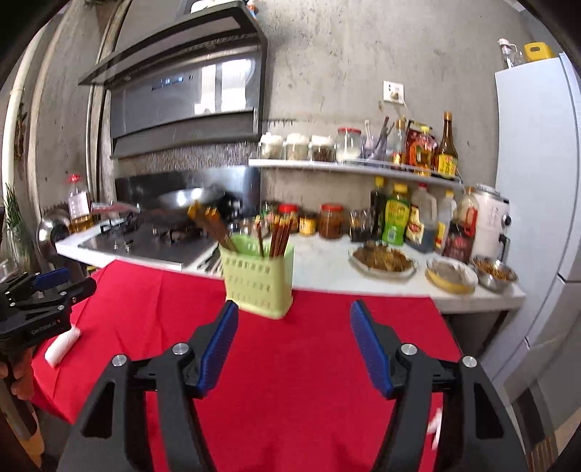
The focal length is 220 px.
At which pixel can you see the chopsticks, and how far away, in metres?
(280, 232), 0.331 metres

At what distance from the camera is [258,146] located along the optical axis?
833 millimetres

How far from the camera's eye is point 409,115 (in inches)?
27.05

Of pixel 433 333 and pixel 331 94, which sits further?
pixel 331 94

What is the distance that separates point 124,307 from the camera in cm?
40.9

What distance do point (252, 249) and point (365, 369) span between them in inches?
13.19

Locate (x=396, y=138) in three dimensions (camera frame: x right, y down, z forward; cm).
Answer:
(37.2, -39.6, 67.1)

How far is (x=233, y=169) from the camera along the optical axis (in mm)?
882

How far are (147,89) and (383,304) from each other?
4.258ft

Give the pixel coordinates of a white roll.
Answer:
(62, 345)

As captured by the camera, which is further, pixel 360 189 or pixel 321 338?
pixel 360 189

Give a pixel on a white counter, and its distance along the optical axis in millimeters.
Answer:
[362, 279], 592 millimeters

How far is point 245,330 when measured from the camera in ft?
1.322

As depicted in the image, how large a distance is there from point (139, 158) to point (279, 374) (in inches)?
47.42

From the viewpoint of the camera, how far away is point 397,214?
790mm

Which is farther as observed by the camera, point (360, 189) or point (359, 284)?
point (360, 189)

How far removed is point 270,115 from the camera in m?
0.776

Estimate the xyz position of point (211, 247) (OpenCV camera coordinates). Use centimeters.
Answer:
(-28.8, -0.4, 75.1)

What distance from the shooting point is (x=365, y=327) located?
0.090 meters

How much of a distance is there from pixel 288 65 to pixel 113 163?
1106mm
